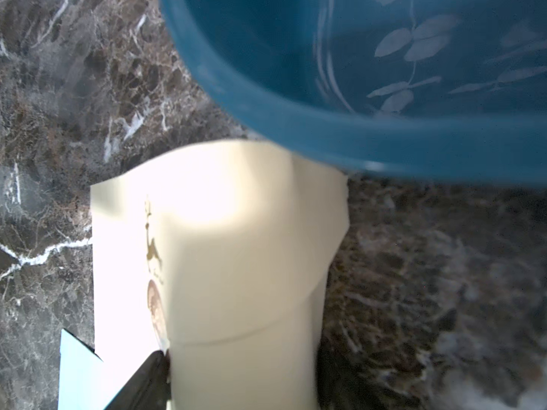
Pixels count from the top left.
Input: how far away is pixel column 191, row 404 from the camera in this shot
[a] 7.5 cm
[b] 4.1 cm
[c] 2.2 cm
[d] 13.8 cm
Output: a
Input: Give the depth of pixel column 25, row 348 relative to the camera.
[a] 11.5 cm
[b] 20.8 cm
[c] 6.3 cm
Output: b
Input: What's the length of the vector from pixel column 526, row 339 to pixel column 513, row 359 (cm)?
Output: 0.7 cm.
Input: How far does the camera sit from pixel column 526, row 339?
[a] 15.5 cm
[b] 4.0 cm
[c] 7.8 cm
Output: c
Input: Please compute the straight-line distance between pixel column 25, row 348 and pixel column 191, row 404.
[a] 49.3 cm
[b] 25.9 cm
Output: b
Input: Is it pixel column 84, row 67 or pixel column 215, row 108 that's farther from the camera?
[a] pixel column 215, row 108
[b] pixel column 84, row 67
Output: b
